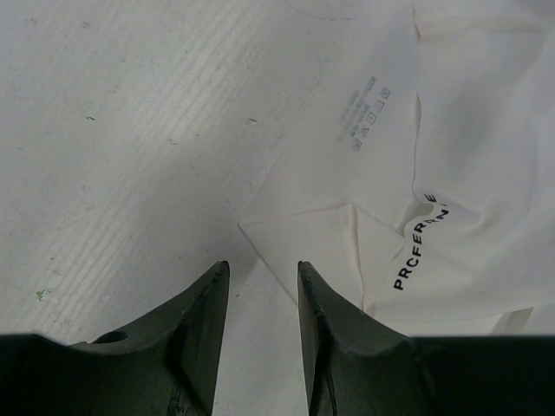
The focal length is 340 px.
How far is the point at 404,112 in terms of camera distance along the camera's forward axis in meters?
0.189

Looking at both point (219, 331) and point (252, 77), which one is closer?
point (219, 331)

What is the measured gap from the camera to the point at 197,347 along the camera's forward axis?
86 mm

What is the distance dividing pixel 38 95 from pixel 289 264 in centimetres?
13.9

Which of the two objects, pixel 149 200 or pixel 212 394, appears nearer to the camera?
pixel 212 394

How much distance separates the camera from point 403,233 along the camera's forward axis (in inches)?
7.83

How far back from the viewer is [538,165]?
220 mm

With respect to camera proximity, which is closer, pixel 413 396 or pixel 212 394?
pixel 413 396

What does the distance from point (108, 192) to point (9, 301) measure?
65mm

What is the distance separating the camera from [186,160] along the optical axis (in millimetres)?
162

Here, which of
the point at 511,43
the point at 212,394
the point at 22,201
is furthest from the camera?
the point at 511,43

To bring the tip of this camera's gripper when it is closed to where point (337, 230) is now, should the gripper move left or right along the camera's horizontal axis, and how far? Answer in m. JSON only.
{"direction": "right", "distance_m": 0.038}

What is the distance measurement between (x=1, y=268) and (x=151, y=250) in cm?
6.3

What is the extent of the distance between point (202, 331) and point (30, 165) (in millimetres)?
115

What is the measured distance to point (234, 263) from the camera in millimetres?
174

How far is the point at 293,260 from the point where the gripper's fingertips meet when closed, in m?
0.037

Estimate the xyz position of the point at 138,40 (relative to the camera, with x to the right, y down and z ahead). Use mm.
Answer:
(-65, -76, 149)

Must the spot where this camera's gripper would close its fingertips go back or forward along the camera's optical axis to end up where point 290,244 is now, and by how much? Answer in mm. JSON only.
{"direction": "forward", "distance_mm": 33}

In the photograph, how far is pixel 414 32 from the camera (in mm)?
184

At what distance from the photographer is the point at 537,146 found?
21.8 cm

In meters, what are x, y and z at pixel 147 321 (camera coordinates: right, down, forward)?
(-0.033, 0.027, 0.082)

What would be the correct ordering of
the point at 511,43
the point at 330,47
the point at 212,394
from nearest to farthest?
the point at 212,394 < the point at 330,47 < the point at 511,43

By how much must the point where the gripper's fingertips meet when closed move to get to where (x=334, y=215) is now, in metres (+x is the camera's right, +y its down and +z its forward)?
(0.036, -0.022, 0.037)

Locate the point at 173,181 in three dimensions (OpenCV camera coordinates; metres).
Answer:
(-0.053, -0.014, 0.161)

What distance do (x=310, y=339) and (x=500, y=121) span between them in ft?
0.633

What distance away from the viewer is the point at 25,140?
0.143 metres

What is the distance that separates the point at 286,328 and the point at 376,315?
5.6 cm
